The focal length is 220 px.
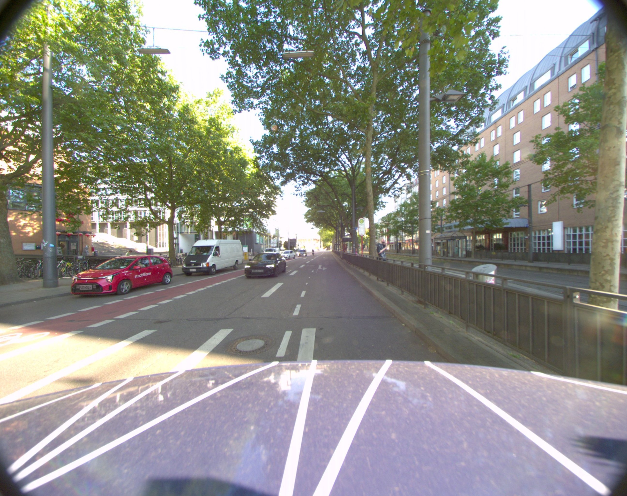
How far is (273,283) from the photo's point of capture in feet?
35.3

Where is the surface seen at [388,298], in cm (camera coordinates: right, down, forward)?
(220, 142, 660)

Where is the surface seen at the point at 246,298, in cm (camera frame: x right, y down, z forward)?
(-242, 169, 782)

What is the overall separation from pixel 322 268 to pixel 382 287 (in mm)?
10168

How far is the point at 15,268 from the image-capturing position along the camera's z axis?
10.8 metres

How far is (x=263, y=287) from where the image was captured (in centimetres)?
989

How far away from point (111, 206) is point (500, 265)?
36461 mm

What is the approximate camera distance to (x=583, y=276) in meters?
11.4

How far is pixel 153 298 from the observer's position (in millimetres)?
8191

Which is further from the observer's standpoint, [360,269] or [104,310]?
[360,269]

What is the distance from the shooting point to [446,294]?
3.96 m

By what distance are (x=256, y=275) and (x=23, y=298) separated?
27.5 feet

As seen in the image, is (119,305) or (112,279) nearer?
(119,305)

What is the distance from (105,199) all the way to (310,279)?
23414 mm

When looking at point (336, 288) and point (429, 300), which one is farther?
point (336, 288)

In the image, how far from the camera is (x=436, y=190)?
5707 cm

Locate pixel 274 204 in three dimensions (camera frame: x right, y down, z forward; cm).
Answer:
(-691, -793, 3765)

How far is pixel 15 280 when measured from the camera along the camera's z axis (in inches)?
422

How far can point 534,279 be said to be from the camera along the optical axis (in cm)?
1129

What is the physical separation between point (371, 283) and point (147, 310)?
25.8 ft

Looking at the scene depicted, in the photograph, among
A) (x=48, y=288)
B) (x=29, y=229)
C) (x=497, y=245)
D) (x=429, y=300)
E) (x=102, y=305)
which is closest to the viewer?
(x=429, y=300)

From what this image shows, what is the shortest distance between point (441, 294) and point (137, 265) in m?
11.4

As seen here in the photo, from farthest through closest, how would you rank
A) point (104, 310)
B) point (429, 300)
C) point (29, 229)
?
point (29, 229) > point (104, 310) > point (429, 300)
